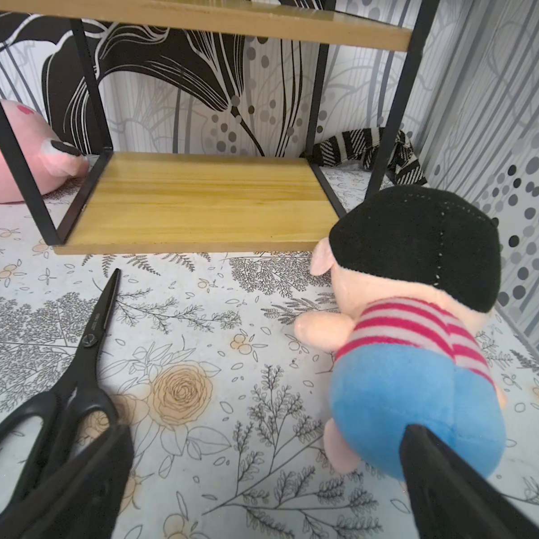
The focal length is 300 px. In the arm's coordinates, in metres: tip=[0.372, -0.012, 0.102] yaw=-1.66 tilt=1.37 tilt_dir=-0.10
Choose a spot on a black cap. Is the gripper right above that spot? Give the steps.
Black cap: at (417, 241)
Going straight down, the gripper lands at: (251, 528)
Gap right in the picture ≈ 0.089 m
Gap up in the picture ≈ 0.112 m
Picture right, in the arm's axes = (cos(yaw), sin(yaw)) = (cos(-1.66), sin(-1.66)) = (-0.089, -0.996)
Picture up, in the arm's axes = (-sin(yaw), cos(yaw)) = (0.996, -0.089)
Move = gap right × picture right + gap up × picture up = 0.089 × (-0.089, -0.996) + 0.112 × (0.996, -0.089) = (0.104, -0.099) m
New position = tip + move = (0.372, -0.012) + (0.104, -0.099) = (0.476, -0.111) m
Distance to move = √(0.104² + (-0.099)²) = 0.144 m
Lined up (within 0.02 m)? 0.144 ≥ 0.02, so no
